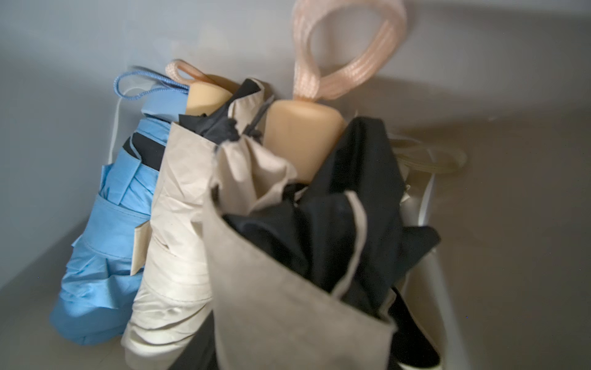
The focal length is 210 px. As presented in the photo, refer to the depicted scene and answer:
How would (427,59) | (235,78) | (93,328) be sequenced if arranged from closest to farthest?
(427,59)
(235,78)
(93,328)

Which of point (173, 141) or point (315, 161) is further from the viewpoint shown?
point (173, 141)

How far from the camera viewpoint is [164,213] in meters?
0.12

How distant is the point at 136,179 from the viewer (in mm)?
139

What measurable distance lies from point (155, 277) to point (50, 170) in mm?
98

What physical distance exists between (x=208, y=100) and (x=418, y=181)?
14.7cm

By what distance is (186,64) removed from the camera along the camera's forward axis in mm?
109

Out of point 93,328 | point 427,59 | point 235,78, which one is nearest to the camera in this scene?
point 427,59

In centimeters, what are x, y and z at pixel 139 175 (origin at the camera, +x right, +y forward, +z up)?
(-9.8, 13.9, 0.4)

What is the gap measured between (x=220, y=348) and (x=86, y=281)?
0.12 metres

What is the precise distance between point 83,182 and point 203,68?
0.432ft

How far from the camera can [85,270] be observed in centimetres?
12.9

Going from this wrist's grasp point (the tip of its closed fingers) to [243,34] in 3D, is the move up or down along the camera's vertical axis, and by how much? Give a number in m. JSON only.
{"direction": "up", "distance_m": 0.100}

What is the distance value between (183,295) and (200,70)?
0.377ft

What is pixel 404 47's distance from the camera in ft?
0.20

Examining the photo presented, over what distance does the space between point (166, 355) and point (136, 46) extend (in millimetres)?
151

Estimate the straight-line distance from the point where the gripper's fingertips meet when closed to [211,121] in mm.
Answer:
93

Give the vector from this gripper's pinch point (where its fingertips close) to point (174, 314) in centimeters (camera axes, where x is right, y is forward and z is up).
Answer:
(-6.2, 2.0, -1.8)

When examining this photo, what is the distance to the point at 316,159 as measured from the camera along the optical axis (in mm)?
82

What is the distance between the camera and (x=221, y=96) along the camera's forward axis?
11.8 cm

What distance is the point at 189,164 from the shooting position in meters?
0.12

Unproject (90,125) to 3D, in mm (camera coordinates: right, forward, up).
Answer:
(-143, 151, 38)

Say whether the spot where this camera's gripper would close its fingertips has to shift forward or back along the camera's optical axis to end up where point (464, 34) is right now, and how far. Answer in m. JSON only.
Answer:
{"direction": "back", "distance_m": 0.042}

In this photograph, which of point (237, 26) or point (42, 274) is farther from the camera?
point (42, 274)

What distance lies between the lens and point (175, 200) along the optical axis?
0.12 meters

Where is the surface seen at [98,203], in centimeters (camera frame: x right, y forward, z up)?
(-11.9, 13.2, -1.3)

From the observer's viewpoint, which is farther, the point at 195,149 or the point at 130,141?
the point at 130,141
